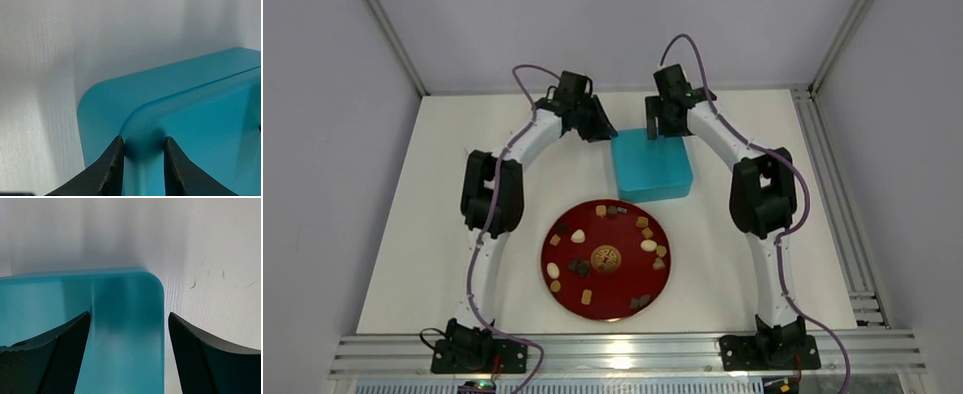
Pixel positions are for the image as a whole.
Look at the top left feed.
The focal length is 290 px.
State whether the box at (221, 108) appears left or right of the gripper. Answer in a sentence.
The box at (221, 108) lies to the gripper's right.
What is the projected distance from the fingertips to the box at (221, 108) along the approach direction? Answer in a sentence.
The fingertips would come level with the box at (221, 108) after a forward move of 2.8 cm.
